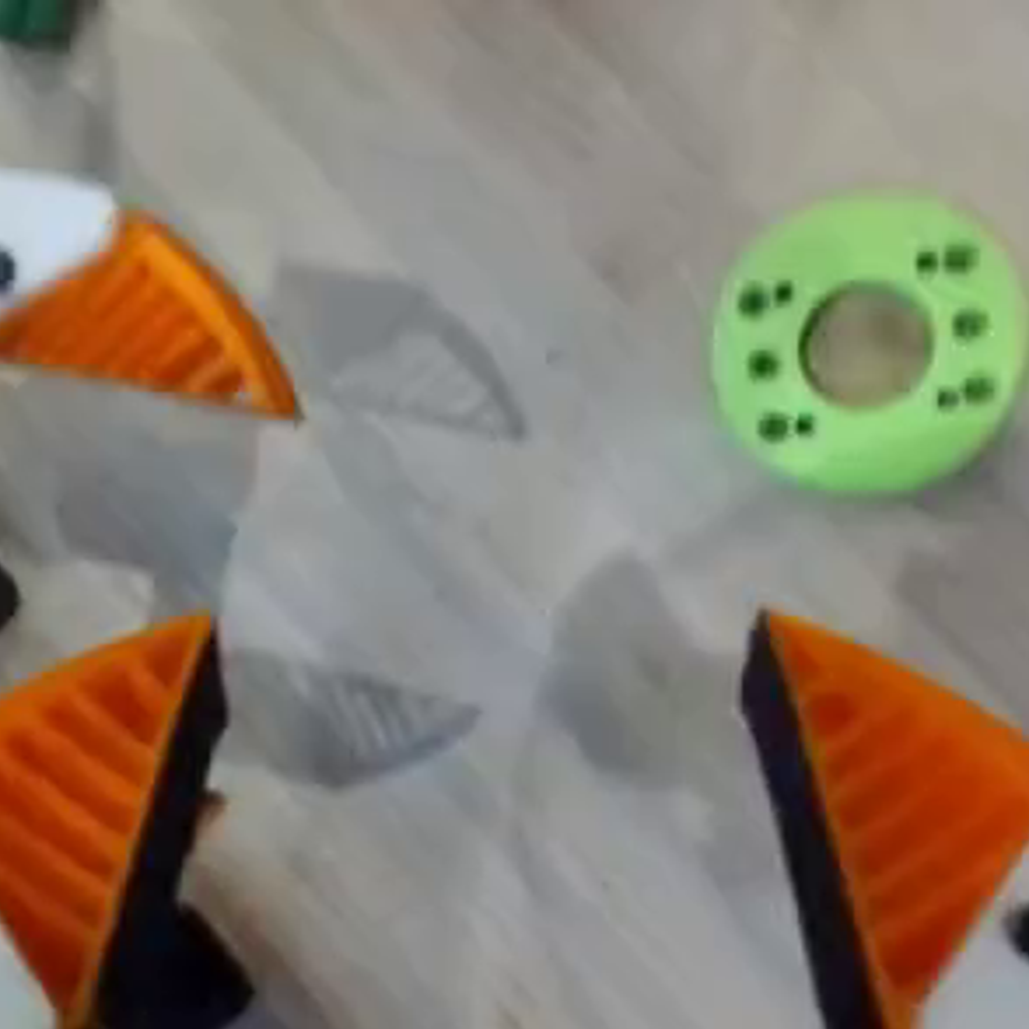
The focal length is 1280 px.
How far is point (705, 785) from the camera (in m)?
0.422
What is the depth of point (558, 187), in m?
0.417
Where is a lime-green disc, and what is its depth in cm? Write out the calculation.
Location: (897, 243)
Edges: (712, 344), (1027, 344)
Span in pixels = 1027 - 712 = 315 px
True span ≈ 8.8 cm
Distance from the camera = focal length · true span / span in pixels = 1280 · 8.8 / 315 = 35.8 cm
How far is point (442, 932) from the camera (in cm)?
45.8
